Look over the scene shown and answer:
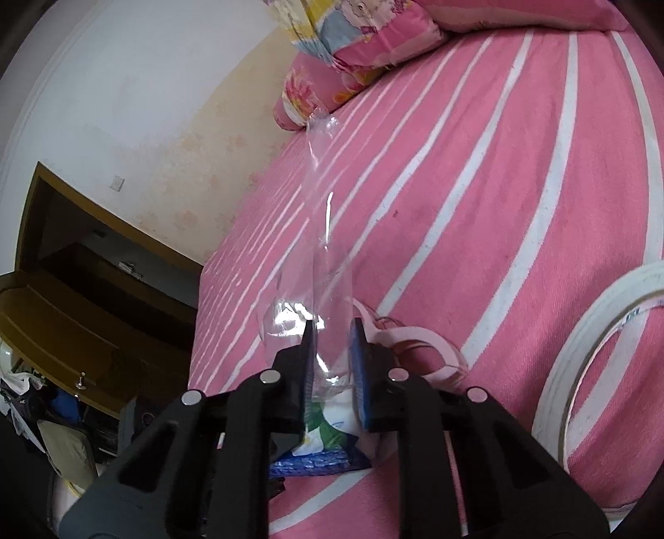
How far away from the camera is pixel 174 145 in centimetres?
109.2

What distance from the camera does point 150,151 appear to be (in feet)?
3.410

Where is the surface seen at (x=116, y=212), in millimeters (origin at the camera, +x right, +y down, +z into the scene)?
(-1247, -309, 1052)

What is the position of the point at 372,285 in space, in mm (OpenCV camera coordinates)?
(26, 13, 172)

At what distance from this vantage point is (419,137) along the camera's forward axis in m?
0.211

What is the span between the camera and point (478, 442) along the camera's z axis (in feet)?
0.160

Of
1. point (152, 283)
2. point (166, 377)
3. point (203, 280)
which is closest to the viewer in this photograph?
point (203, 280)

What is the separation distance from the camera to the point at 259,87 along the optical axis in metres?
1.162

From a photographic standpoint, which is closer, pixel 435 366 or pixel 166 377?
pixel 435 366

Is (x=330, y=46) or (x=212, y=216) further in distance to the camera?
(x=212, y=216)

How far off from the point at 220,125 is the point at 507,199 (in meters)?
1.474

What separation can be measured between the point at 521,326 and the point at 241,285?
415 mm

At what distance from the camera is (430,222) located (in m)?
0.156

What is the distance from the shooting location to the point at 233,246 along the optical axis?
2.366 ft

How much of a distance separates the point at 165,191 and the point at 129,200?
0.240 m

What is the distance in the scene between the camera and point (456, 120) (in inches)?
7.00

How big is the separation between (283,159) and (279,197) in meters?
0.388

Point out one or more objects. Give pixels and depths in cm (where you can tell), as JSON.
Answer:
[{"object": "wrapper", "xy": [327, 435], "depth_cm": 10.8}, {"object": "wooden cabinet", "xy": [81, 302]}, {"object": "clear bag", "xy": [327, 231]}, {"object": "floral pillow", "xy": [307, 99], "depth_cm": 58.1}, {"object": "white ring", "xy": [581, 339]}, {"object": "pink band", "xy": [415, 336]}]
